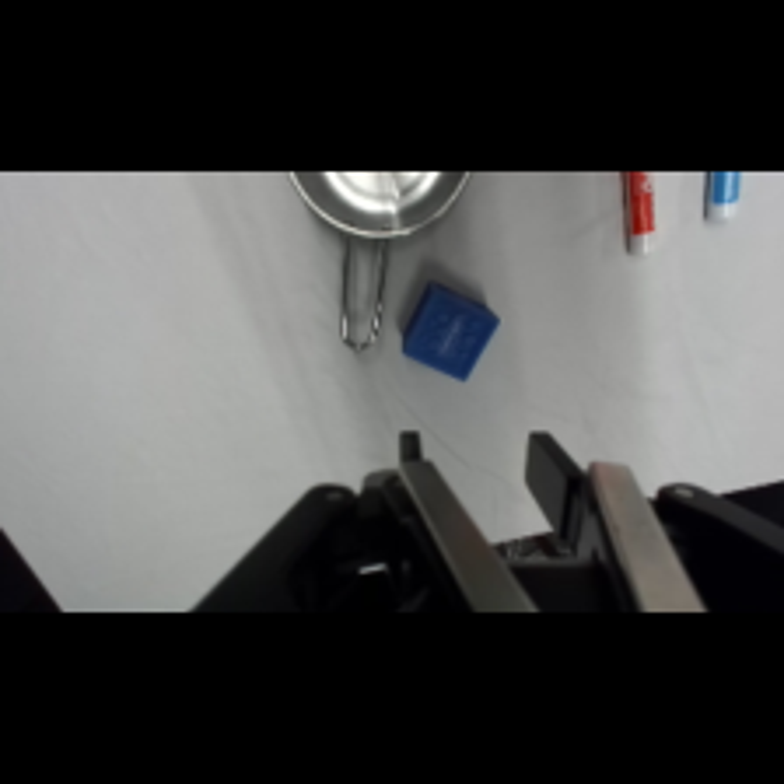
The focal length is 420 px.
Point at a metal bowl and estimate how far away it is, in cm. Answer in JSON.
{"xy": [376, 204], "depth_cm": 33.4}
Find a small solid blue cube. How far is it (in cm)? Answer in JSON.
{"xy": [446, 334], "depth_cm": 32.6}
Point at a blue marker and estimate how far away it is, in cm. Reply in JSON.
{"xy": [715, 204], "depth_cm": 32.4}
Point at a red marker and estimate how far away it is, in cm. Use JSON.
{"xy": [642, 197], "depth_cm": 32.0}
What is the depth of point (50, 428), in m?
0.410
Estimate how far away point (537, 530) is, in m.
0.448
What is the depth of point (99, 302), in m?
0.366
